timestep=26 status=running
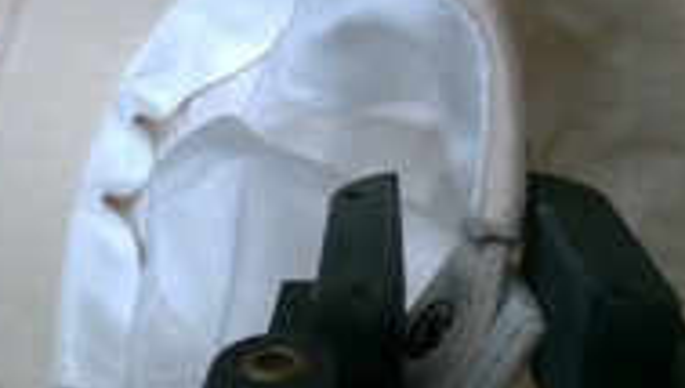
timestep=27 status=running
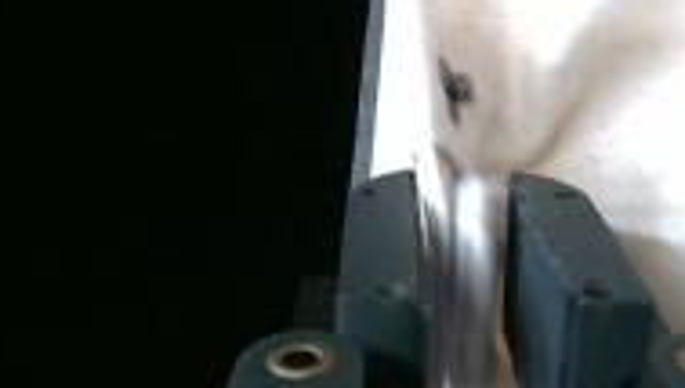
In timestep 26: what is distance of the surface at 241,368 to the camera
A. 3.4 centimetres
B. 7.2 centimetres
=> B.
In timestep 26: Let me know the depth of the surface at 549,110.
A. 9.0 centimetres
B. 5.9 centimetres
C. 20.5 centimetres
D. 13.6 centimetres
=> D.
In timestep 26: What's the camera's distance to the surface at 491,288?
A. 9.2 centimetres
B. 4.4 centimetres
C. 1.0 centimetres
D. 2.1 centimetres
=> A.
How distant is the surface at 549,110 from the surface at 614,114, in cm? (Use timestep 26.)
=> 1.6 centimetres
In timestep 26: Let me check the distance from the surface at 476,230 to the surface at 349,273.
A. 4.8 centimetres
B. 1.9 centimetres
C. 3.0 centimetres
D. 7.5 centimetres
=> B.
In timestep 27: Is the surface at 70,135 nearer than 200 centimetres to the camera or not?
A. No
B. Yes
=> B.
